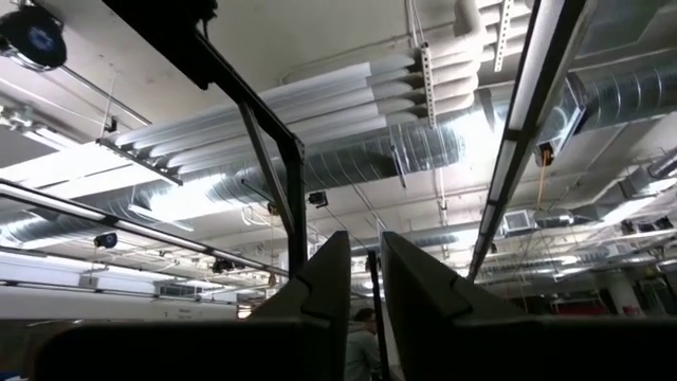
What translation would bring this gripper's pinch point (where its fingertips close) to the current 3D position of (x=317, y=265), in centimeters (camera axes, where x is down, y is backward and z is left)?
(-0.1, 3.0, 1.5)

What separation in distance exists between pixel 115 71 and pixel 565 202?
5.72 m

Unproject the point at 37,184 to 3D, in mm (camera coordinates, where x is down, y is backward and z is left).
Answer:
(-21, -2630, 2309)

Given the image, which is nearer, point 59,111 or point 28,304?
point 59,111

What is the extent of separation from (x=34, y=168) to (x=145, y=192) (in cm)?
83.1

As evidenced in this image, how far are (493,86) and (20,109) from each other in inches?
134.88

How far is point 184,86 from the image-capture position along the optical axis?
2.52 metres

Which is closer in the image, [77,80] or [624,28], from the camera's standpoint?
[624,28]

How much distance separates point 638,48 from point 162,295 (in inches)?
297.69

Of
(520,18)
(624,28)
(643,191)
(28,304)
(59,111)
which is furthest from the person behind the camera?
(28,304)

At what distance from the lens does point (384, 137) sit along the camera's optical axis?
2633 mm

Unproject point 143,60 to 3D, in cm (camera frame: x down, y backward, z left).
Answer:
(-84.4, -227.8, 129.2)

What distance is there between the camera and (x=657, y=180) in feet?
12.93

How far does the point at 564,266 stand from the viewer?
5.37m

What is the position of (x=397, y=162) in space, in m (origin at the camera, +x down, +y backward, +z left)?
(-0.199, -2.732, -0.478)

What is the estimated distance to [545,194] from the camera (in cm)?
477.6

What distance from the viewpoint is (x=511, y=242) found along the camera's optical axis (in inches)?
220.31

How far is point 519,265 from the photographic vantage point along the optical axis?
5518mm

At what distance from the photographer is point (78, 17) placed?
1.97 m

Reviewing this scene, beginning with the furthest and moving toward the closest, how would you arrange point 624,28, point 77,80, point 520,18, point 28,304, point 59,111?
point 28,304, point 59,111, point 77,80, point 520,18, point 624,28

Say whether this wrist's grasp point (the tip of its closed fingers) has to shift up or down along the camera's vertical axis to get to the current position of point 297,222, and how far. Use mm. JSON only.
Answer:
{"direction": "down", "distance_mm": 62}

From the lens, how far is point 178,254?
616.6cm

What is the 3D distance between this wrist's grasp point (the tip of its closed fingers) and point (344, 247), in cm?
2.1

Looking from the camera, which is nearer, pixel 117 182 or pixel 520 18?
pixel 520 18

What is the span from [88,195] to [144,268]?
388.2cm

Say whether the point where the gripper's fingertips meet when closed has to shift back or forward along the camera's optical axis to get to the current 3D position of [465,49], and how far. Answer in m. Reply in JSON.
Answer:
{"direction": "forward", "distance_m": 1.592}

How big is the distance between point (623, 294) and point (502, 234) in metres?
1.96
